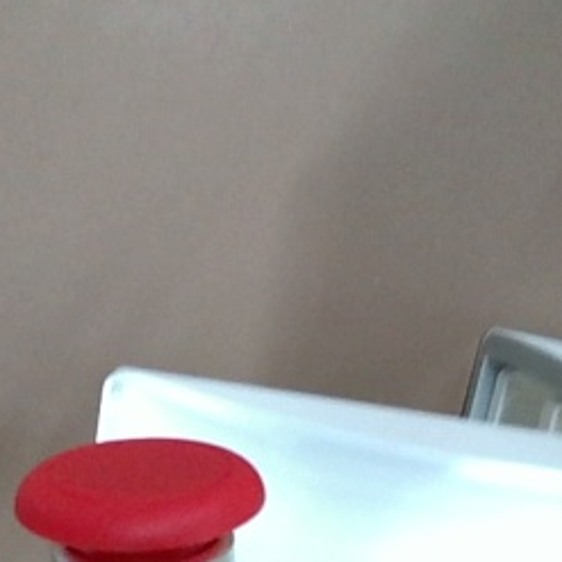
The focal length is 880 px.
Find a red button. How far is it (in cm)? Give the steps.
Position in the image: (135, 508)
Opposite edges: (19, 518), (262, 496)
Span in pixels = √((262 − 19)² + (518 − 496)²) = 244 px
Real span ≈ 3.8 cm
Distance = focal length × real span ÷ span in pixels = 880 × 3.8 ÷ 244 = 13.7 cm
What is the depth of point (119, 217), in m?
0.40
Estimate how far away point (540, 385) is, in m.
0.34
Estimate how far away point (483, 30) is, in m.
0.38
